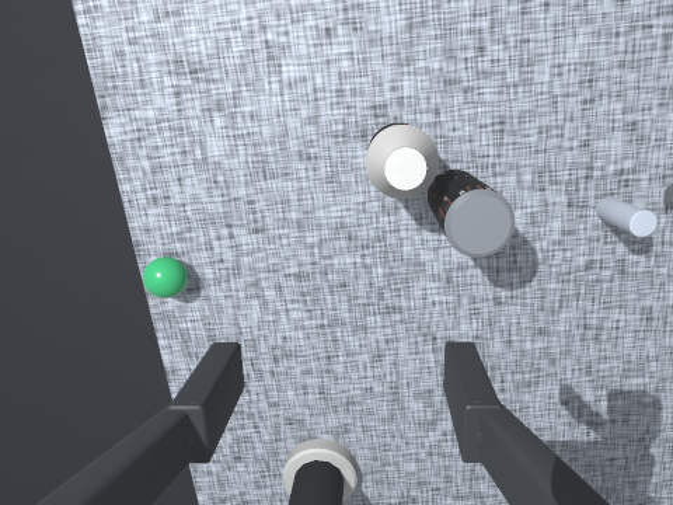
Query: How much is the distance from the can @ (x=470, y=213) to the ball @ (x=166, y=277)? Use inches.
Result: 12.1
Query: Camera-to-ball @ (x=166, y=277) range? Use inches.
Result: 18.8
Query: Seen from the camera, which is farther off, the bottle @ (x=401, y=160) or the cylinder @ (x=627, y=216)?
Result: cylinder
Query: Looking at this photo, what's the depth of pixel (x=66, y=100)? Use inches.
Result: 52.6
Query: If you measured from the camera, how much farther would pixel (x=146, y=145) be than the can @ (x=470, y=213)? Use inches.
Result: 5.6
